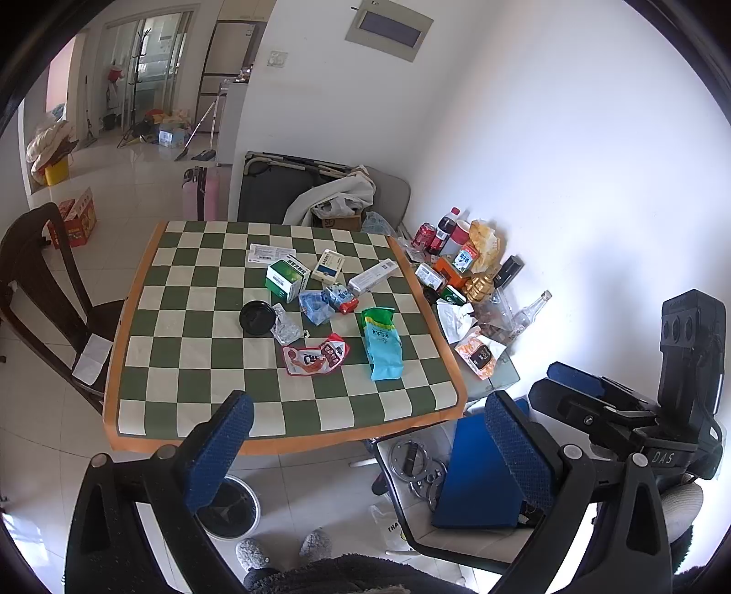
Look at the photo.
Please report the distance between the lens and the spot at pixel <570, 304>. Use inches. 27.0 in.
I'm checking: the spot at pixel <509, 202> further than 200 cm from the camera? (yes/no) No.
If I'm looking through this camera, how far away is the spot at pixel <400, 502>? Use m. 0.733 m.
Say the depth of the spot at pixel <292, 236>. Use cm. 90.1 cm.
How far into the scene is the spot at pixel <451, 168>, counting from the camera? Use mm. 1147 mm.
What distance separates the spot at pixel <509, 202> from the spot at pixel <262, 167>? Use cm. 119.2 cm.
